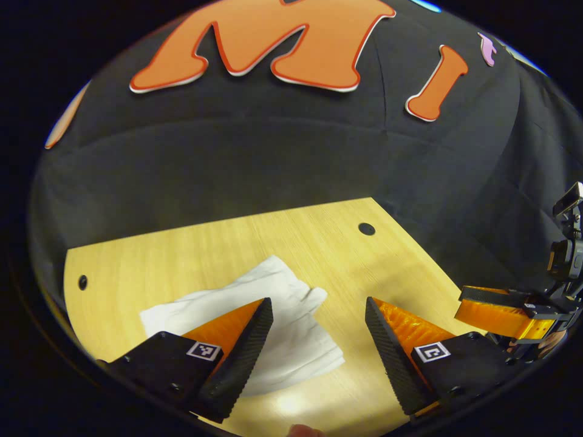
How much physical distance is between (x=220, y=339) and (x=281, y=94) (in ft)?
1.216

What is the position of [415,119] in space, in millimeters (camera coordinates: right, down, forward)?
(331, -319, 392)

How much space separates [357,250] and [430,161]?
0.494m

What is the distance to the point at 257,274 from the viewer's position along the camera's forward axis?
39.2 cm

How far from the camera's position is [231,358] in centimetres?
6.8

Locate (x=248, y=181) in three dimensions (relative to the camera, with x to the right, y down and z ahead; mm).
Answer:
(-103, -96, 438)

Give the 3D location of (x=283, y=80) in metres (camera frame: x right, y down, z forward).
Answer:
(-0.023, -0.249, 0.235)

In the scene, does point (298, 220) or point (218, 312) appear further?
point (298, 220)

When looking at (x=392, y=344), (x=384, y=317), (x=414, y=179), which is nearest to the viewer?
(x=392, y=344)

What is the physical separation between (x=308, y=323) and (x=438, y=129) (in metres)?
0.735

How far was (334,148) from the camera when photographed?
423 millimetres

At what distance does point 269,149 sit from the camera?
0.377m

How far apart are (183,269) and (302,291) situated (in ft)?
0.889

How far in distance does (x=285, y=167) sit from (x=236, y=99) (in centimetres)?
21.8

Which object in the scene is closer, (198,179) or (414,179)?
(198,179)

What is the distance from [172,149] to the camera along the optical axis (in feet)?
0.954

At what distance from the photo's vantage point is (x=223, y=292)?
32.6 cm

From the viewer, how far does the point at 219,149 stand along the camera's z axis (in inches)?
13.15

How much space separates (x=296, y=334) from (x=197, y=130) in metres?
0.446

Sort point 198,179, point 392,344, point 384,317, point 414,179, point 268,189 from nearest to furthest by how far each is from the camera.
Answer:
1. point 392,344
2. point 384,317
3. point 198,179
4. point 268,189
5. point 414,179

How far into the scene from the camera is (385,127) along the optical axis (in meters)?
0.397

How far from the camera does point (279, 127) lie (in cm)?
33.5
